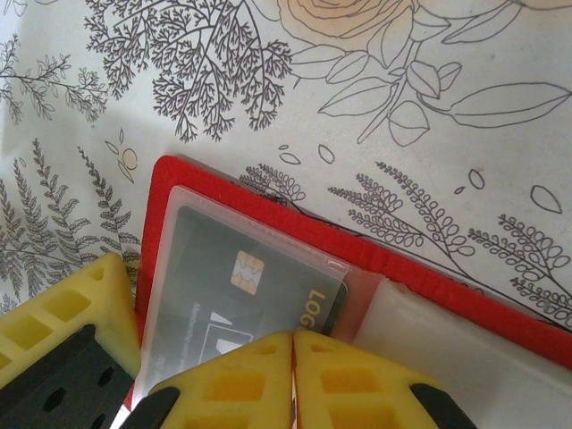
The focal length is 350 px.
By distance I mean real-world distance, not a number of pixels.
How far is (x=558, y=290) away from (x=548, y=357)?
0.014 metres

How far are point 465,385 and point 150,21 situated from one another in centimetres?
13.0

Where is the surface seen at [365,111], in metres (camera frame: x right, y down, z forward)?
(0.018, -0.024, 0.082)

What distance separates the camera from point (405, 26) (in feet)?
0.246

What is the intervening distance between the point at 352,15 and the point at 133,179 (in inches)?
3.44

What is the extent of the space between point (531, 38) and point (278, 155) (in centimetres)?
6.0

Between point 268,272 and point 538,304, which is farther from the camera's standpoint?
point 268,272

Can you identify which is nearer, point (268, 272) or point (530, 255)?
point (530, 255)

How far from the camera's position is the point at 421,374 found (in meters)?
0.066

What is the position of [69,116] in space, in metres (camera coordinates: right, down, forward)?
(-0.083, -0.037, 0.131)

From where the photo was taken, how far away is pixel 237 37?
3.69 inches

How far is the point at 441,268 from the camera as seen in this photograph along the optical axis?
3.18 inches

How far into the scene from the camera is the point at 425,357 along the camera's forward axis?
0.079m

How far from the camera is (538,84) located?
6.7 centimetres

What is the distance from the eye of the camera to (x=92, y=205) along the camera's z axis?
13.4 cm

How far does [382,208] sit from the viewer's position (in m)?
0.085

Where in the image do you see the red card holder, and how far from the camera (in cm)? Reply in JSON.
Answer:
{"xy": [402, 269], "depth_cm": 8.2}

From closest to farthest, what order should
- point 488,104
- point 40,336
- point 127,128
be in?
point 488,104
point 40,336
point 127,128
